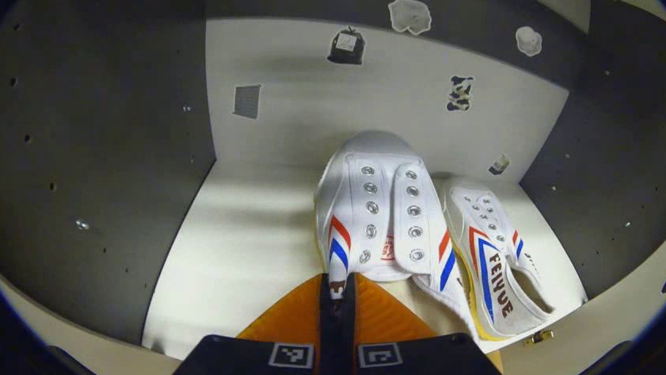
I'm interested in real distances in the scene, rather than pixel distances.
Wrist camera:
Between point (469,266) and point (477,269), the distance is 12 mm.
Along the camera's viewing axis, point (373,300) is 118 mm out.
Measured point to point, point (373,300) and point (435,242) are 75 mm apart.
